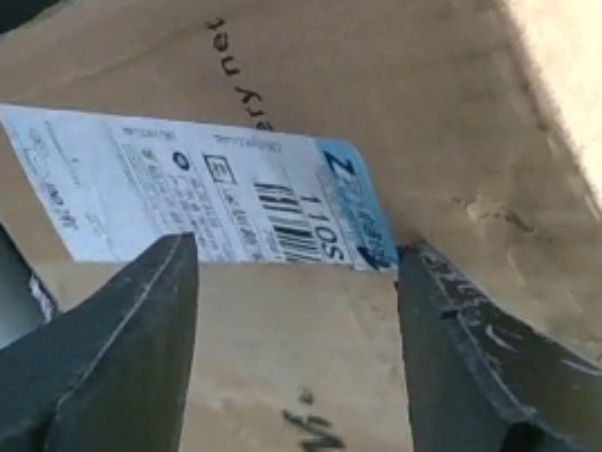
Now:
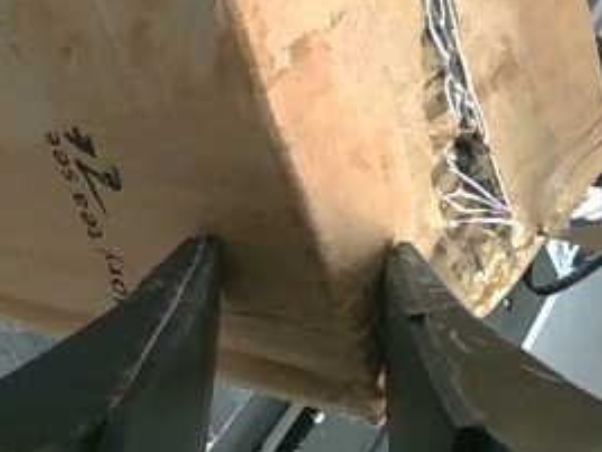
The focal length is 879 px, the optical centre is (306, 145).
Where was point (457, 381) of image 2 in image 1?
on the gripper
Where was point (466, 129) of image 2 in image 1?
out of view
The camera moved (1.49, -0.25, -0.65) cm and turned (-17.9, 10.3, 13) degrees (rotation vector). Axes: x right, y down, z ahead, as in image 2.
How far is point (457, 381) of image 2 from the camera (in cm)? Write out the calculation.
In image 1: it moves with the camera, so can't triangulate
Estimated depth ≈ 8.6 cm
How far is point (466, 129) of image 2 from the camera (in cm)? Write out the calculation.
In image 1: out of view, so can't triangulate
Estimated depth ≈ 15.8 cm
